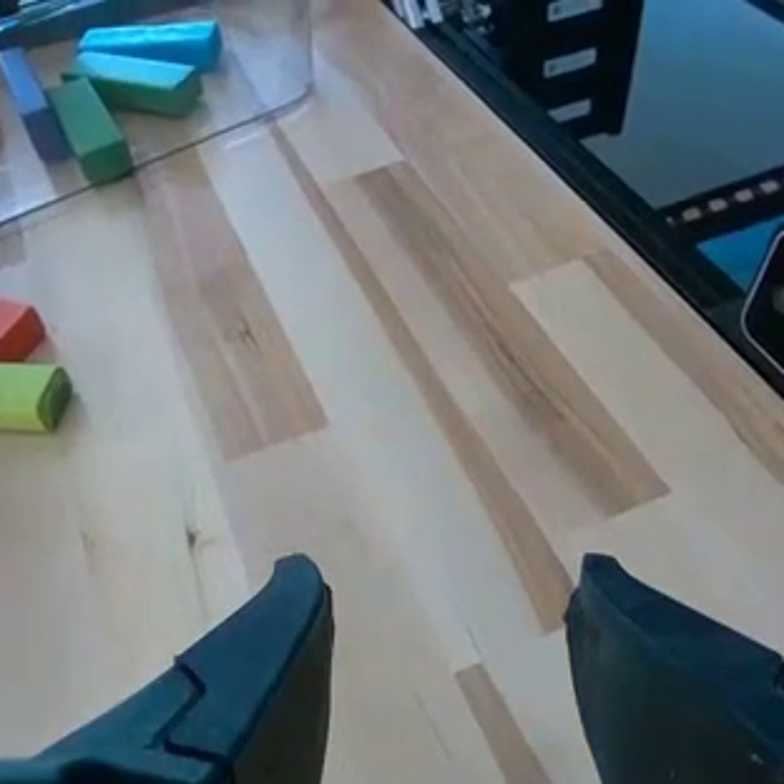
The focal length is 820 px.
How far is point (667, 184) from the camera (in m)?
1.71
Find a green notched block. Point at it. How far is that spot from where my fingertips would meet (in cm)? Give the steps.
Where the fingertips would meet: pixel (448, 602), depth ≈ 11.0 cm
Green notched block: pixel (149, 86), depth ≈ 41.3 cm
Ahead = object depth − fingertip depth = 41.3 − 11.0 = 30.3 cm
Right of the fingertips ≈ -12.4 cm
Down from the fingertips ≈ -21.0 cm
Total distance = √(ahead² + right² + down²) = √(30.3² + (-12.4)² + (-21.0)²) = 38.9 cm
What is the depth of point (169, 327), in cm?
32.2
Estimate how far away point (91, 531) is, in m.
0.26
